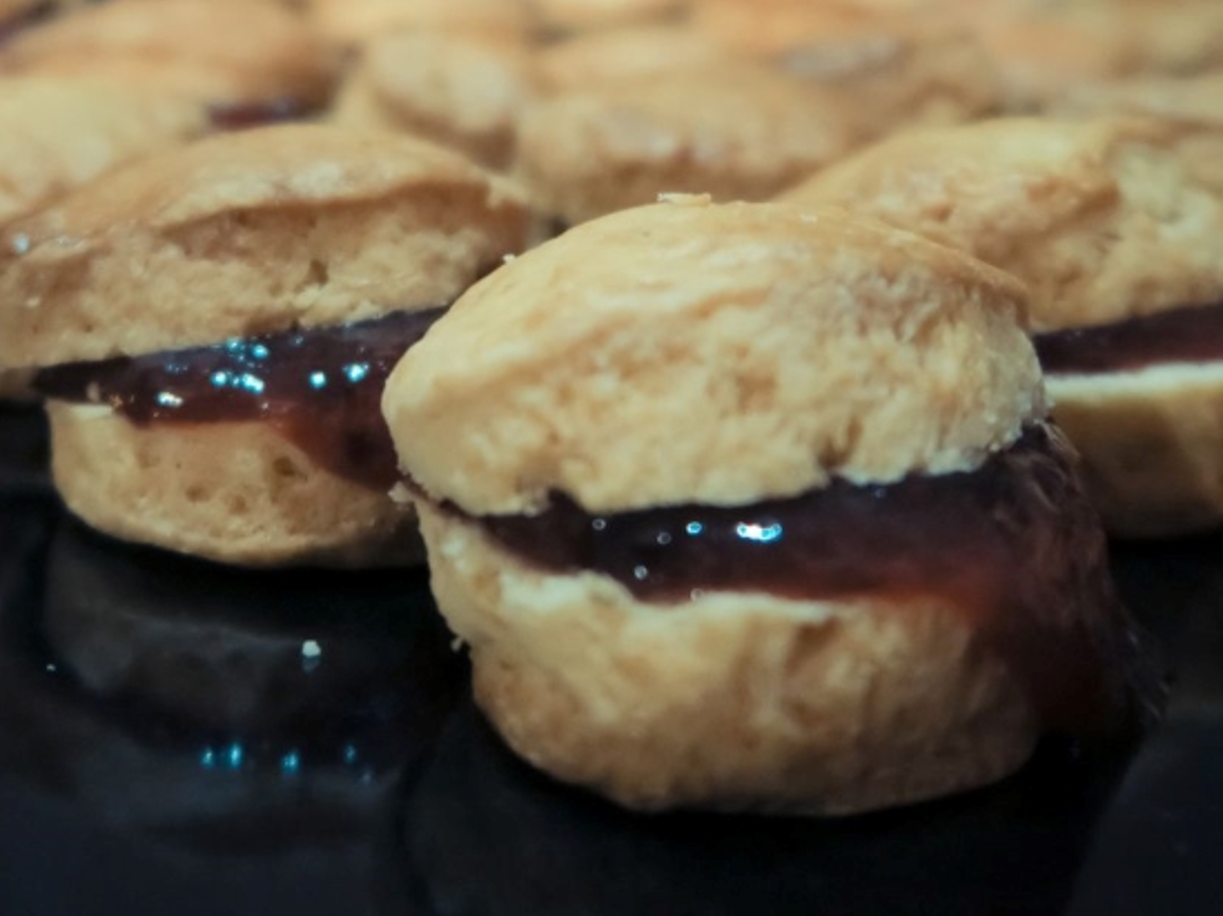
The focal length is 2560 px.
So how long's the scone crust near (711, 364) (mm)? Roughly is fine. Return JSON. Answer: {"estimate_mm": 57}
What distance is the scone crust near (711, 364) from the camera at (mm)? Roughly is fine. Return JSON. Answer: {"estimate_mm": 225}
